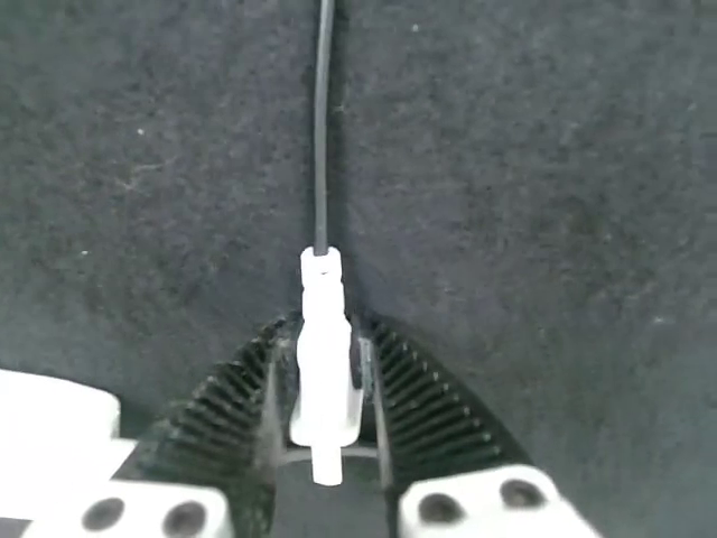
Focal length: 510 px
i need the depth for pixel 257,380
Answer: approximately 10.3 cm
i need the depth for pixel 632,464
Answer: approximately 14.2 cm
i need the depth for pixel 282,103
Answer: approximately 9.6 cm
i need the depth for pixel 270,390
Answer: approximately 10.3 cm
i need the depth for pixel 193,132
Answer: approximately 9.7 cm
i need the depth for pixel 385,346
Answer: approximately 11.3 cm
